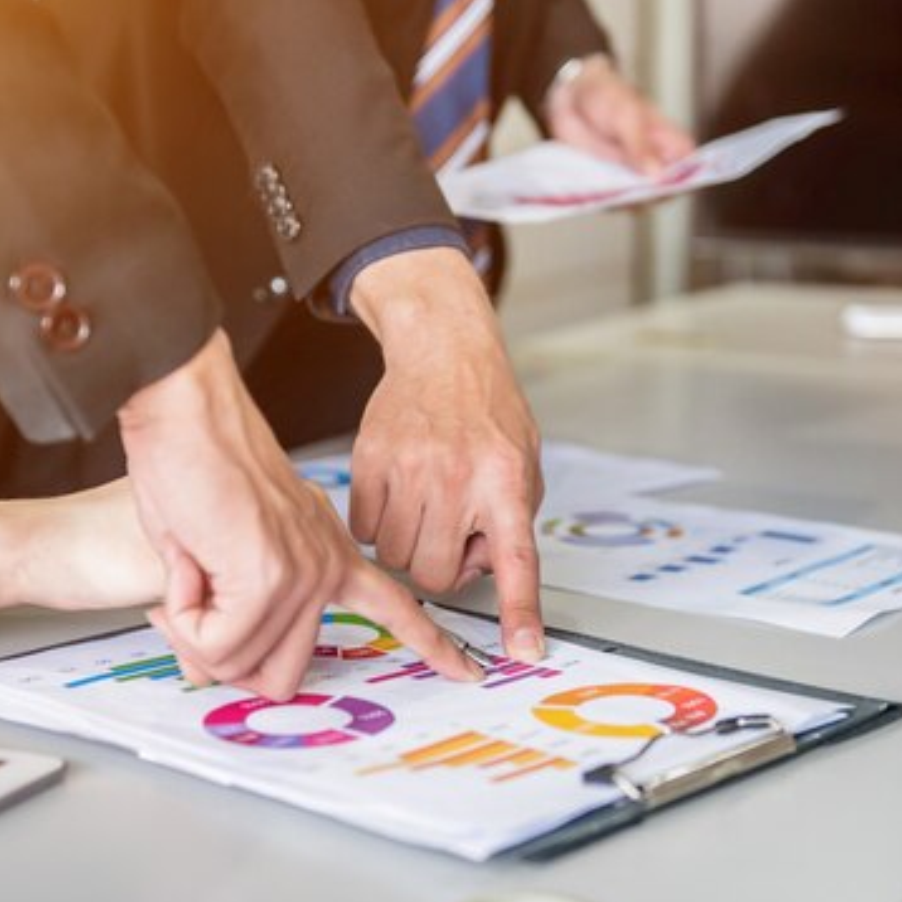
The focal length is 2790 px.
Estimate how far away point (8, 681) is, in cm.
111.0
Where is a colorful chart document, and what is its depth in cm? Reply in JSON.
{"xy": [389, 729], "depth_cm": 105.7}
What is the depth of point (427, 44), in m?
1.654
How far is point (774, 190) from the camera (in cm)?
208.6
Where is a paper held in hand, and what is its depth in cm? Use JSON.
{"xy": [613, 182], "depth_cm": 163.0}
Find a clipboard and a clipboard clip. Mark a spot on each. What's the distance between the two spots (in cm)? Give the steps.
Clipboard: at (595, 817), depth: about 98.2 cm
Clipboard clip: at (701, 767), depth: about 101.8 cm
Difference across the image: about 4.2 cm
Depth difference = 101.8 - 98.2 = 3.6 cm
Total distance = sqrt(difference across the image^2 + depth difference^2) = sqrt(4.2^2 + 3.6^2) = 5.5 cm
